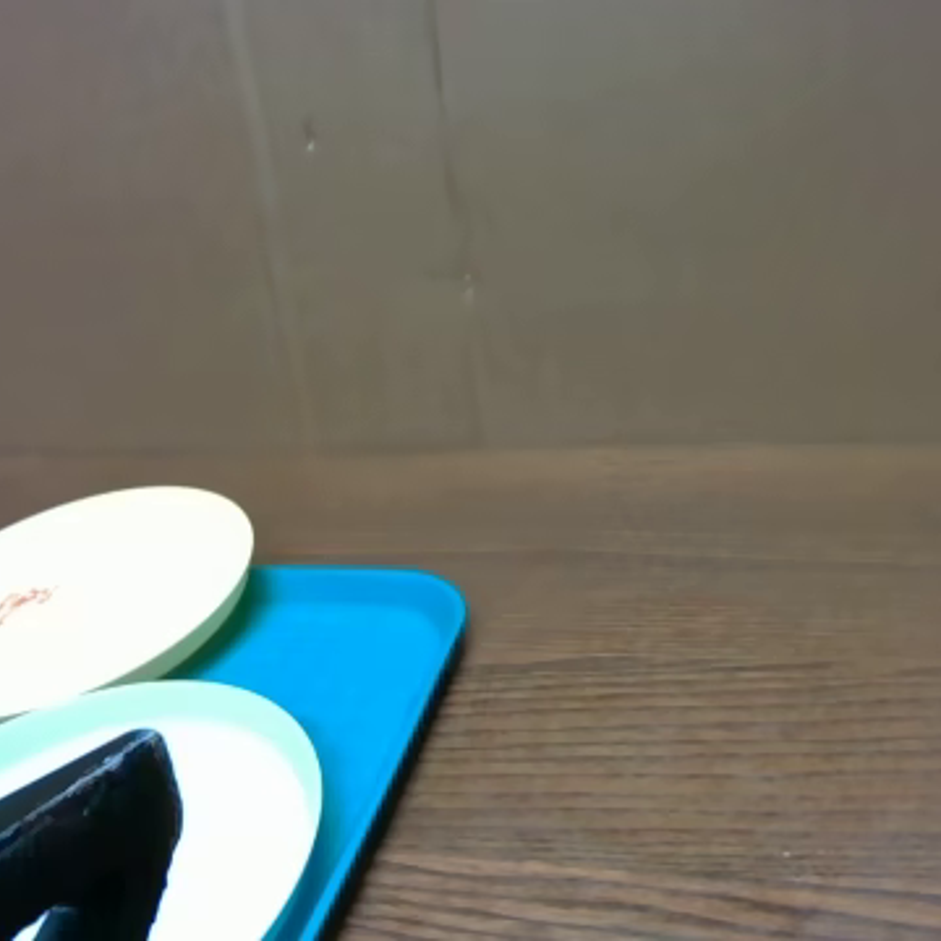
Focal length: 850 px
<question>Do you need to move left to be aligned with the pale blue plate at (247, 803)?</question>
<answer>yes</answer>
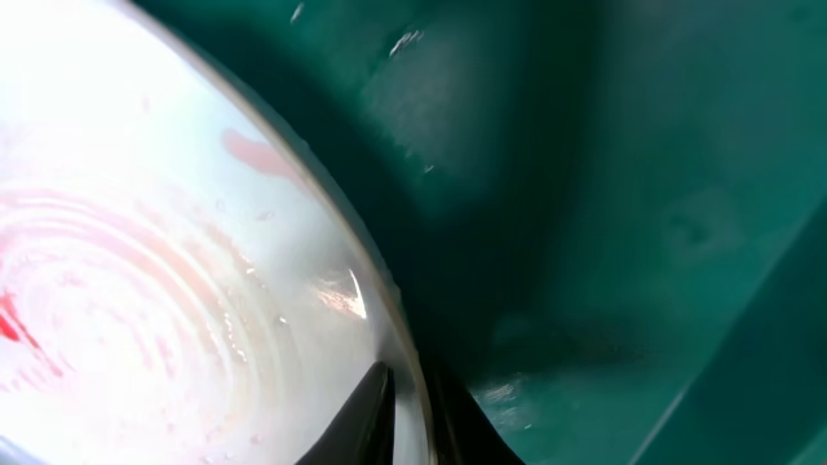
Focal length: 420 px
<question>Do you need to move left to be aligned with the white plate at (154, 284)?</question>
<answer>yes</answer>
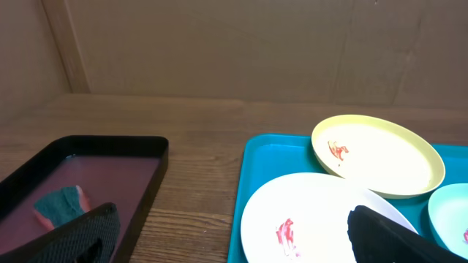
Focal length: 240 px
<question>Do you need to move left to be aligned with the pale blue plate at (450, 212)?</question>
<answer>no</answer>
